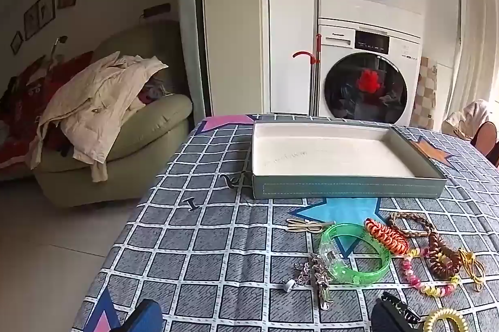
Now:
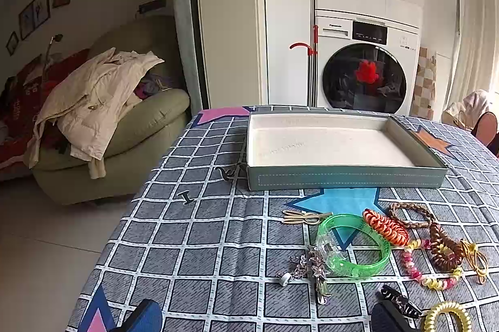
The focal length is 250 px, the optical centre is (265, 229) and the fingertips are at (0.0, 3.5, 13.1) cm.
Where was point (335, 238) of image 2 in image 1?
[337, 247]
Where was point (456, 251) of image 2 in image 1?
[454, 259]
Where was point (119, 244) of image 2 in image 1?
[125, 249]
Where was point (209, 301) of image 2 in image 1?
[215, 306]
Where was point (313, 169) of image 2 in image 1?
[316, 178]
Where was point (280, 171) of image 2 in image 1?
[284, 180]
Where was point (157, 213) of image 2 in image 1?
[163, 219]
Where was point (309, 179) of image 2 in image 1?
[313, 189]
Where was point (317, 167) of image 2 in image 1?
[320, 177]
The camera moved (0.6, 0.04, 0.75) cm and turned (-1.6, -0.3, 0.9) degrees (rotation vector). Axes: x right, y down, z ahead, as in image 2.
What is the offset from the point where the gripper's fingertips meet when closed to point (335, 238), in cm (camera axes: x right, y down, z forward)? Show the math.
In image 1: (337, 247)
Lens distortion: small
With the camera's turn undone = (337, 247) rotated by (1.6, 0.3, -0.9) degrees = (339, 239)
Parallax in x = 339 − 335 = 4 px, too small to triangulate
Depth by eye ≈ 25.1 cm
Right of the camera ≈ 7.3 cm
Down from the camera ≈ 0.9 cm
From the fingertips = (right, down, depth) − fingertips = (7.3, 0.9, 25.1) − (0.0, 3.5, 13.1) = (7.3, -2.6, 12.0) cm
Between the fingers? no
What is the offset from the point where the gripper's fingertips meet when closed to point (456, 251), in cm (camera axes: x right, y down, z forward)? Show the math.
In image 1: (454, 259)
Lens distortion: too large to triangulate
Depth by eye ≈ 20.8 cm
Right of the camera ≈ 20.3 cm
Down from the camera ≈ 2.3 cm
From the fingertips = (right, down, depth) − fingertips = (20.3, 2.3, 20.8) − (0.0, 3.5, 13.1) = (20.3, -1.2, 7.7) cm
Between the fingers? no
